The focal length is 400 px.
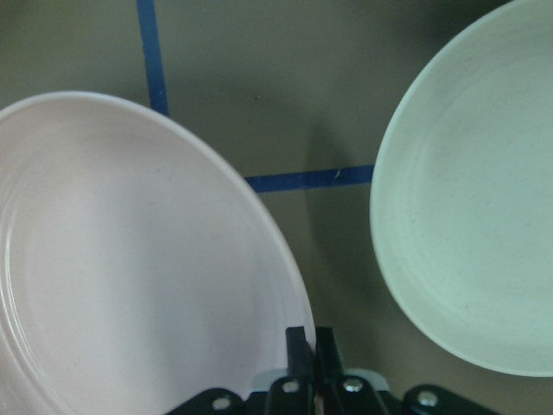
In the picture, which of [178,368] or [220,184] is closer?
[220,184]

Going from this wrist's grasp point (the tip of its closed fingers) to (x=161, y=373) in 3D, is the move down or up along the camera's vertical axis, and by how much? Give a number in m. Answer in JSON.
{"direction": "down", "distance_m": 0.026}

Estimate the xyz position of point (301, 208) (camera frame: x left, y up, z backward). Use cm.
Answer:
(-1.4, 0.0, -24.4)

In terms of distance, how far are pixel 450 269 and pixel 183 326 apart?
0.508 ft

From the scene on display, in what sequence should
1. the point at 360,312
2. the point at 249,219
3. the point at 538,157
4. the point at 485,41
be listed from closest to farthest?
1. the point at 249,219
2. the point at 485,41
3. the point at 538,157
4. the point at 360,312

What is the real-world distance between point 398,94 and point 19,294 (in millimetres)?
229

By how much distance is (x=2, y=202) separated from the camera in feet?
0.604

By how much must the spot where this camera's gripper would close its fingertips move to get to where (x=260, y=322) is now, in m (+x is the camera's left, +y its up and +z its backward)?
(0.020, 0.009, -0.011)

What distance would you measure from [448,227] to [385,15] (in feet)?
0.408

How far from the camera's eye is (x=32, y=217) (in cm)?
19.2

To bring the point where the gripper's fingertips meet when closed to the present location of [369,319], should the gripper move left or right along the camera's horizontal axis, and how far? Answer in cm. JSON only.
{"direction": "right", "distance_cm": 4.5}

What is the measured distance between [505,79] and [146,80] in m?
0.200

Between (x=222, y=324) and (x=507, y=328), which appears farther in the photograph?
(x=507, y=328)

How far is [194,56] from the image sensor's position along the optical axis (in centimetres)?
23.1

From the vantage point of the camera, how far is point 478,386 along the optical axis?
259 millimetres

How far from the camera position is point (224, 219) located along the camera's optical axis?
0.171 meters

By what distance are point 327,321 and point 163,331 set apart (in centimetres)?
10.6

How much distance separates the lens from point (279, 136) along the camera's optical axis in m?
0.237

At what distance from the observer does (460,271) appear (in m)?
0.237

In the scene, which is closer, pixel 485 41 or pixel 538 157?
pixel 485 41

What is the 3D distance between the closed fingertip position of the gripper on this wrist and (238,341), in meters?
0.036

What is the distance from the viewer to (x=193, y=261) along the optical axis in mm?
184

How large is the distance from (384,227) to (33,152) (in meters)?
0.178

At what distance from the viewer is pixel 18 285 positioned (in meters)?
0.202

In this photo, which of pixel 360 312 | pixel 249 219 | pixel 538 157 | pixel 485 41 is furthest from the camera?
pixel 360 312

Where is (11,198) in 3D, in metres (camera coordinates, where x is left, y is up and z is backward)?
(0.124, 0.005, -0.185)

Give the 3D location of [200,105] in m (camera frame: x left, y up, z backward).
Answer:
(0.046, 0.061, -0.236)
